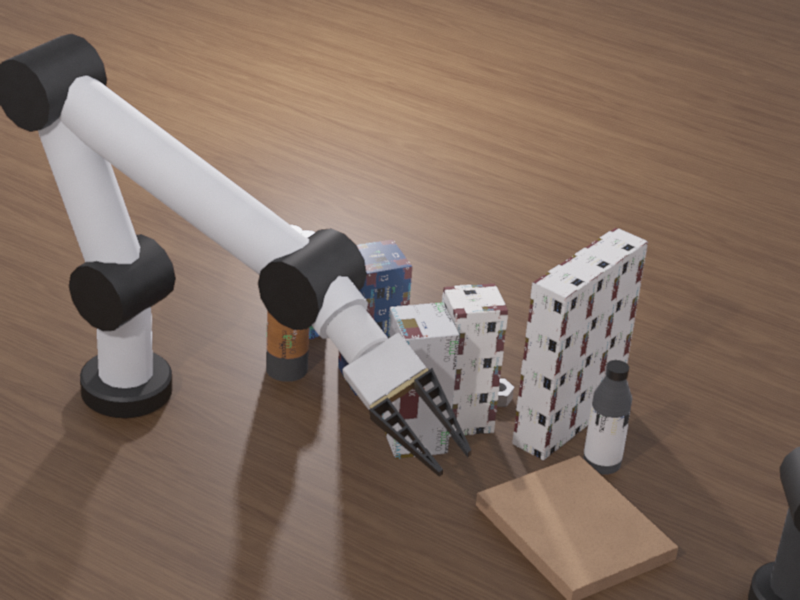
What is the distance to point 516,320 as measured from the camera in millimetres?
2464

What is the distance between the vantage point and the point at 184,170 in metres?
2.02

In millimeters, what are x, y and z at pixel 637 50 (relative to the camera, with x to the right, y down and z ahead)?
(489, -513, 3330)

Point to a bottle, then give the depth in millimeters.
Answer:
[609,419], 2116 millimeters

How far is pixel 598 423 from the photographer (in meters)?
2.13

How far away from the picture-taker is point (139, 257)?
6.984 feet

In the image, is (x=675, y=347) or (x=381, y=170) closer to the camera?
(x=675, y=347)

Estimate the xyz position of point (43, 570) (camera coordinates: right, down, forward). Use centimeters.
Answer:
(-42.9, 32.6, 194.7)

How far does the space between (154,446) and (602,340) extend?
0.62m

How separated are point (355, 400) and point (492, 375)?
0.705ft

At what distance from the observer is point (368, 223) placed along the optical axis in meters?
2.68

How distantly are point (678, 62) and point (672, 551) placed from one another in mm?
1520

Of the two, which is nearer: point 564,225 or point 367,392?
point 367,392

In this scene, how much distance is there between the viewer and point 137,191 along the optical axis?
2.72m

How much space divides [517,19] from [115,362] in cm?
155.2

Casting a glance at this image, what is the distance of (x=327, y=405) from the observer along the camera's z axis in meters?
2.26

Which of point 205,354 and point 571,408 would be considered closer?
point 571,408

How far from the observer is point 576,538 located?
2.02m
